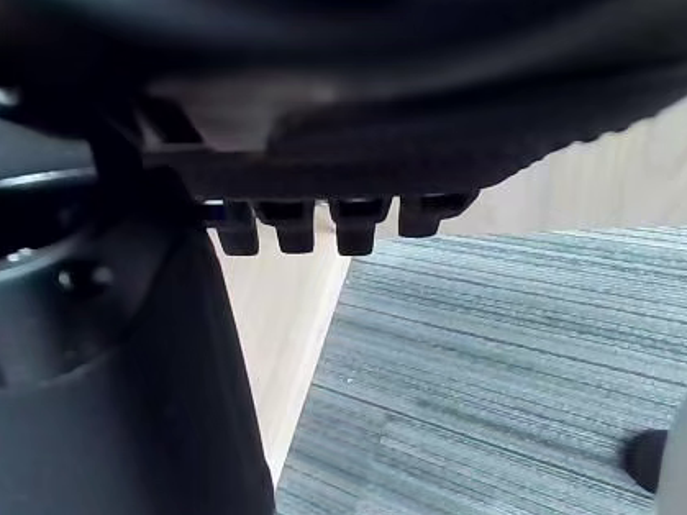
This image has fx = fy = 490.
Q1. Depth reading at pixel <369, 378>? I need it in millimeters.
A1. 679 mm

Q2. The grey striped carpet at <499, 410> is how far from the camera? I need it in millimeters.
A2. 611 mm

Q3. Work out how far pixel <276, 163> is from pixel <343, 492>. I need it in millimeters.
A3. 661 mm

